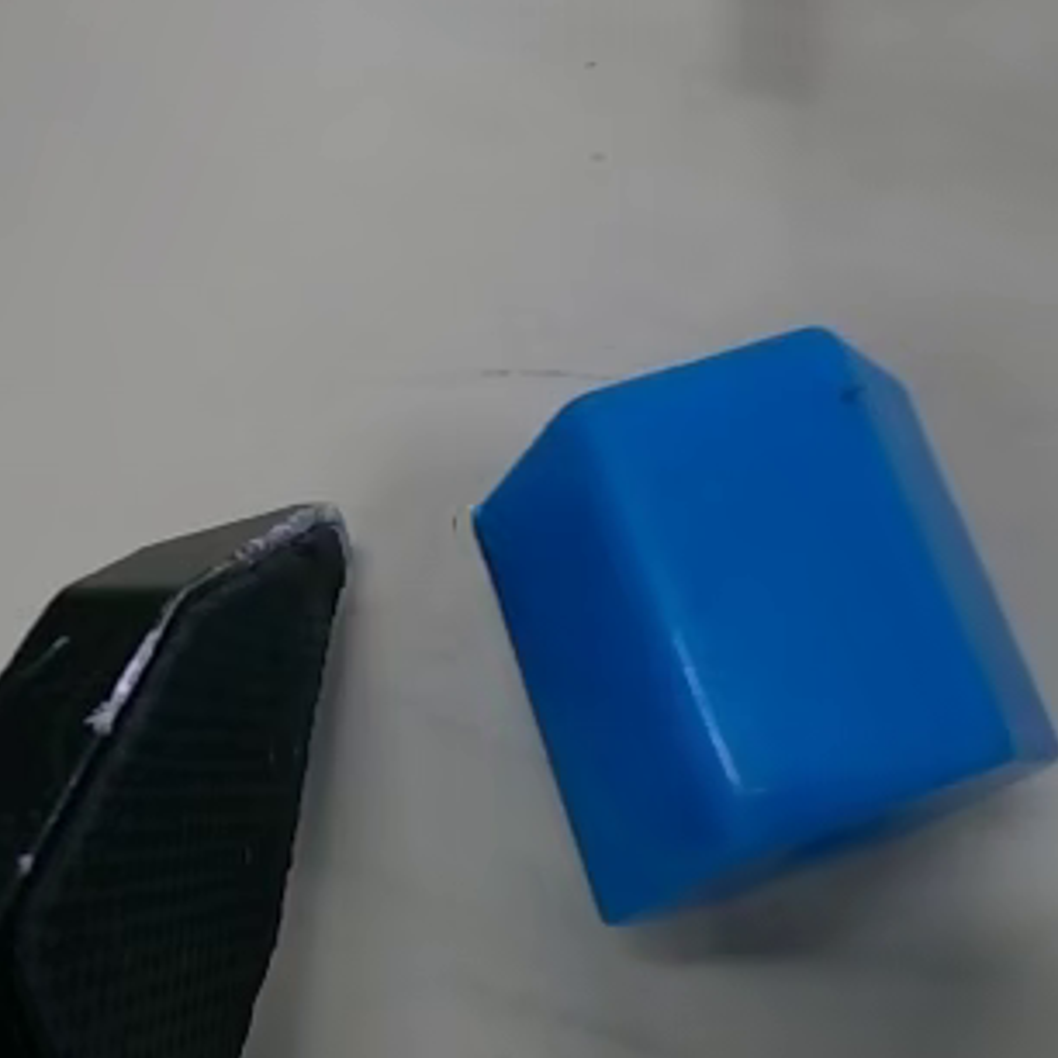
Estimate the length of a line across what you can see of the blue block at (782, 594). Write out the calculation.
Physical size ≈ 2.9 cm
Endpoints: (531, 692), (963, 525)
Size in the image = √((963 - 531)² + (692 - 525)²) = 463 px
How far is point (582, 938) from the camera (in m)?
0.092
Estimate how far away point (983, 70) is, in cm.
12.3
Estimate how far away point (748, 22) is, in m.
0.125
